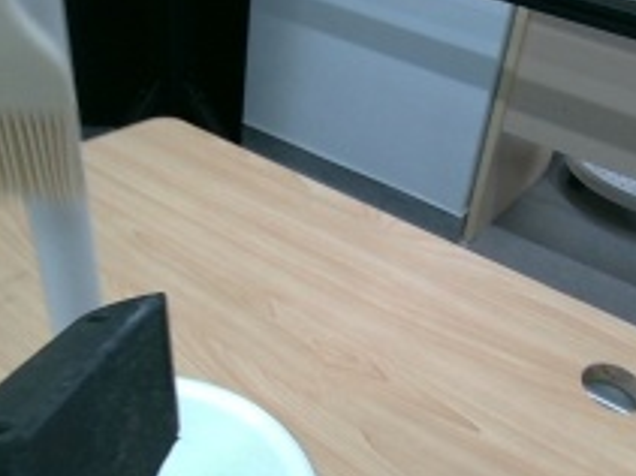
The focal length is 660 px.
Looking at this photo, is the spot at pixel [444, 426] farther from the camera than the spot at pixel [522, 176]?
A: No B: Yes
A
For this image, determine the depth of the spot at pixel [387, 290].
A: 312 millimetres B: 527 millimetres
B
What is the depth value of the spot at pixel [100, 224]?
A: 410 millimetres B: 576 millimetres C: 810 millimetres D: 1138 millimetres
B
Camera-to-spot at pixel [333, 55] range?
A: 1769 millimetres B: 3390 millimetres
A
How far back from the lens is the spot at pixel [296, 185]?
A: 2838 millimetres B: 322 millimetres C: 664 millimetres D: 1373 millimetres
C
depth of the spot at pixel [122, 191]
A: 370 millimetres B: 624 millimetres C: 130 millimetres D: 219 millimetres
B
